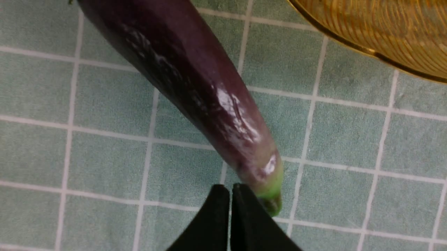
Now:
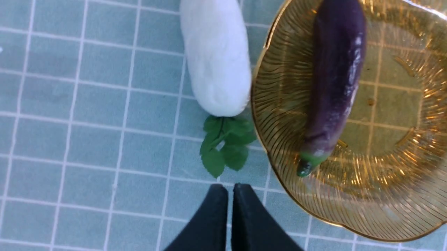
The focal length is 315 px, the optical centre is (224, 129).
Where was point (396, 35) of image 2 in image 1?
out of view
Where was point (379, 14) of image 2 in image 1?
out of view
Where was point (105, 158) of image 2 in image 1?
out of view
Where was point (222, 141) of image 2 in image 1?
out of view
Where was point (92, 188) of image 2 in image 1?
out of view
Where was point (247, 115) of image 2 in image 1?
out of view
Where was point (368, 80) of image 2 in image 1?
out of view
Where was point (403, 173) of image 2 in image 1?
out of view
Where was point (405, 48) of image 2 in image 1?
out of view
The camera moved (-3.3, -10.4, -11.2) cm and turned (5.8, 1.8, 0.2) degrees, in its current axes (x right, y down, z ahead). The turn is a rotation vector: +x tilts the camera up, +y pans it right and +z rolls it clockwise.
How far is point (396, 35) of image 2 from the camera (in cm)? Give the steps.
In image 1: out of view, so can't triangulate
Depth by eye ≈ 30.6 cm
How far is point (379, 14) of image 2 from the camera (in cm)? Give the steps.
In image 1: out of view, so can't triangulate
Depth by eye ≈ 29.9 cm
